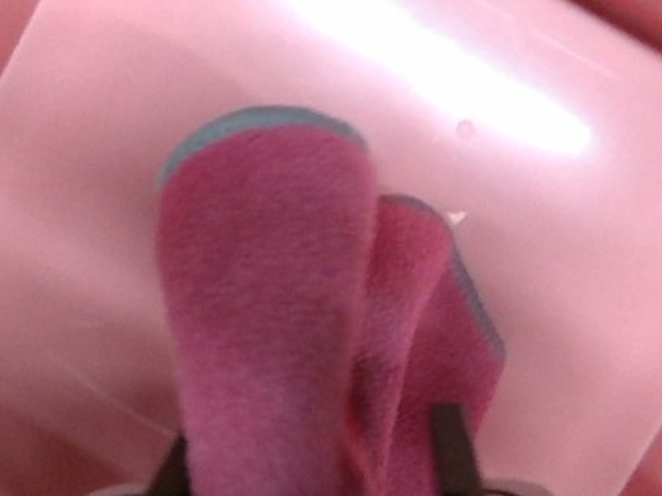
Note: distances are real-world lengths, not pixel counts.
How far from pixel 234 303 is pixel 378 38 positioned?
10.5 cm

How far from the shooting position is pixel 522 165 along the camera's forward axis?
0.706 ft

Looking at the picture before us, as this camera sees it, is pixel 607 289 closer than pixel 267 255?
No

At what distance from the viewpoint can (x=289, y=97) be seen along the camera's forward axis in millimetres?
213

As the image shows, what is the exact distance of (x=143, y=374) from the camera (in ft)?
0.763

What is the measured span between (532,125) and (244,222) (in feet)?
0.353

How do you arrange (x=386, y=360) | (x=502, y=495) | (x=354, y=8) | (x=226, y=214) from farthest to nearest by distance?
1. (x=354, y=8)
2. (x=386, y=360)
3. (x=226, y=214)
4. (x=502, y=495)

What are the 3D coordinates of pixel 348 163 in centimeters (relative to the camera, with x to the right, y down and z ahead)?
(0.4, -1.7, 14.9)

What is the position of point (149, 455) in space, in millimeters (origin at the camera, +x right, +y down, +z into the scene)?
(-53, 61, 238)

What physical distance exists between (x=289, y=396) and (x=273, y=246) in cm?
2.6

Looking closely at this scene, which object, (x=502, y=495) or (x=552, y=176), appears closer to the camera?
(x=502, y=495)

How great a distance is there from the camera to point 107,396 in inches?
9.23

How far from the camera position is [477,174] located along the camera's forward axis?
21.6cm

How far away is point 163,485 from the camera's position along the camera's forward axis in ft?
0.439

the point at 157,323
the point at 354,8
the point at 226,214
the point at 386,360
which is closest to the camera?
the point at 226,214

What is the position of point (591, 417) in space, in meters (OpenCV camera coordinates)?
(0.078, 0.051, 0.231)

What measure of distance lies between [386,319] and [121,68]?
10.4cm

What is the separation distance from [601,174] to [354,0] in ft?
0.283

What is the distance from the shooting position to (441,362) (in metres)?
0.201

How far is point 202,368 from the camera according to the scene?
13.2 centimetres

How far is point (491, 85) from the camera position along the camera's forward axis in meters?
0.211

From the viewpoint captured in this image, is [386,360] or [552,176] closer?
[386,360]

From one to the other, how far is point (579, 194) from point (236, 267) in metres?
0.121
